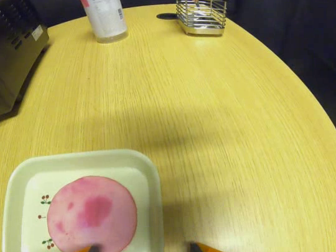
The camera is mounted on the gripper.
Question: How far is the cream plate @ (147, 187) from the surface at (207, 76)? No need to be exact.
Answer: 17 cm

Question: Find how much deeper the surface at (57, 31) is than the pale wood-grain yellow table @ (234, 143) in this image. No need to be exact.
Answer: 24 cm

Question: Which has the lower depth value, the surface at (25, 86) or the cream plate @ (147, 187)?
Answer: the cream plate @ (147, 187)

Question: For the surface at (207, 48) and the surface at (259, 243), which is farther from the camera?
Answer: the surface at (207, 48)

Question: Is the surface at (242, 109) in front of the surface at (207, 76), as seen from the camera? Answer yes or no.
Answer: yes

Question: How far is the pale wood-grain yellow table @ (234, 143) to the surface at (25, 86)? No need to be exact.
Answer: 32 cm

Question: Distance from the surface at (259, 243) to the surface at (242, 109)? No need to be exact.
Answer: 16 cm

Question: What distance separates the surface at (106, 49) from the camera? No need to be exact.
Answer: 32 cm

